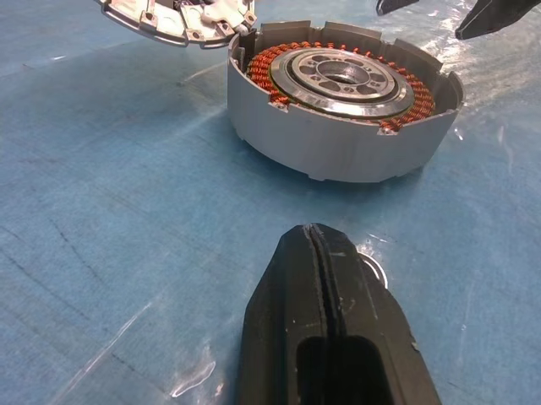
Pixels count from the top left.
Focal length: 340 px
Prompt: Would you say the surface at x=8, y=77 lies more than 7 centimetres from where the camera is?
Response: Yes.

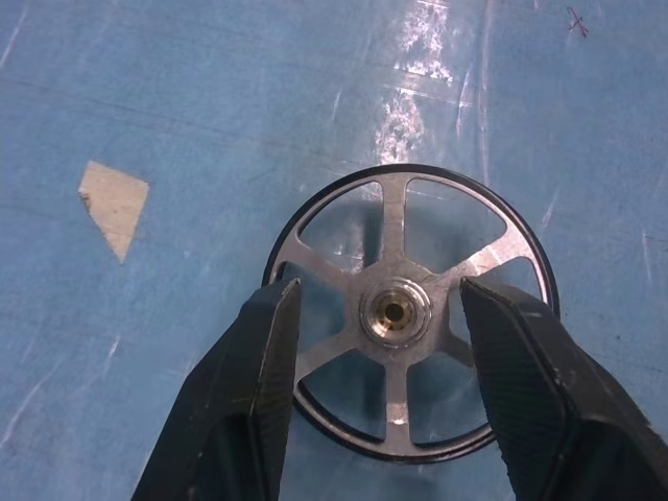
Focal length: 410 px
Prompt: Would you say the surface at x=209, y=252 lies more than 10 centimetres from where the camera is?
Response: Yes.

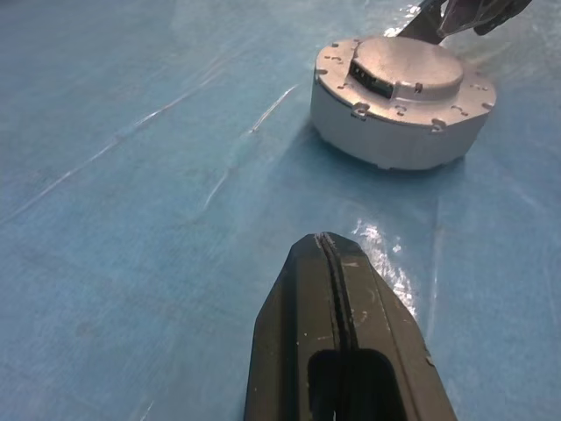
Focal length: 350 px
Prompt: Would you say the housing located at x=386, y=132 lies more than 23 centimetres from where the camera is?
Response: No.

